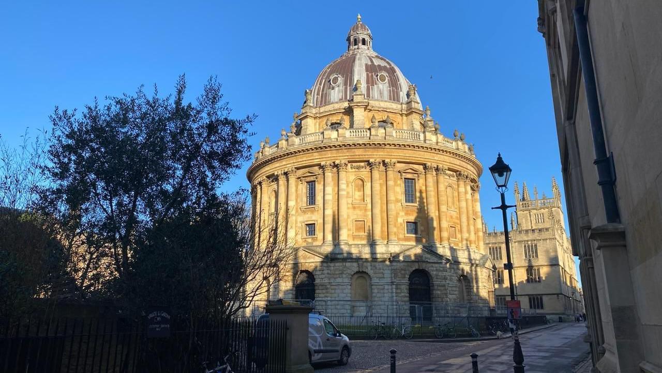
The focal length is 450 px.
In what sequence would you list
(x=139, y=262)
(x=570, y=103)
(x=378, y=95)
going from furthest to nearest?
(x=378, y=95) > (x=139, y=262) > (x=570, y=103)

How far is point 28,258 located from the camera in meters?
9.85

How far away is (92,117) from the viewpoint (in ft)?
40.7

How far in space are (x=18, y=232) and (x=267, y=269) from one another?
6277mm

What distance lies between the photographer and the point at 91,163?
462 inches

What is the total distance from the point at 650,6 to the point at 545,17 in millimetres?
9540

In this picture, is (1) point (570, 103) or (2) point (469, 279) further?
(2) point (469, 279)

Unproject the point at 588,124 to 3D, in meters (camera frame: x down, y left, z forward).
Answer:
(-0.95, -3.92, 6.90)

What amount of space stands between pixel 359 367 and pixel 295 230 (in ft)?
81.2

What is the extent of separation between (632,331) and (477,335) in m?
26.2

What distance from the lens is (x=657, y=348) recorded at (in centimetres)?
438

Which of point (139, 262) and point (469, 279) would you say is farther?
point (469, 279)

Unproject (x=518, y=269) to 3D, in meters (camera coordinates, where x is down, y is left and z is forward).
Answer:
(12.73, -28.74, 69.62)

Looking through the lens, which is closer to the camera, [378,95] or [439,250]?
[439,250]

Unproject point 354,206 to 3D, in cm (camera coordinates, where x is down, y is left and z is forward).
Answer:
(166, -192, 3791)

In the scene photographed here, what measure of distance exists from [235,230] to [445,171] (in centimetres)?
3114

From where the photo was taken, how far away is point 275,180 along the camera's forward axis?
42062 mm

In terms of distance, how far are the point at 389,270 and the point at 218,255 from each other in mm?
26057

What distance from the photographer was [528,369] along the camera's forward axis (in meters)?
13.5

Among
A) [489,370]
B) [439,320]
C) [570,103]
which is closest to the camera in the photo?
[570,103]

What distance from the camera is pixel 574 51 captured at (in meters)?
7.01

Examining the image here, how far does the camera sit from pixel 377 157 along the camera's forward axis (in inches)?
1507

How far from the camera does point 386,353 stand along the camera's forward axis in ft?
61.8
